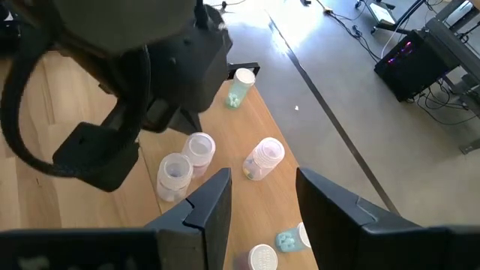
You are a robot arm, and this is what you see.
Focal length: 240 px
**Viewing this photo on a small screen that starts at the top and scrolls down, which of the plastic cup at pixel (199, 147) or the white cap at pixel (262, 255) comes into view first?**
The plastic cup.

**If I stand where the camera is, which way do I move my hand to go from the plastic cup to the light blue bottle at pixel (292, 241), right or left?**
Right.

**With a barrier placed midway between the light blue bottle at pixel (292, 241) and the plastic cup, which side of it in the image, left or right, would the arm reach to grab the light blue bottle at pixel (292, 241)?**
Right.

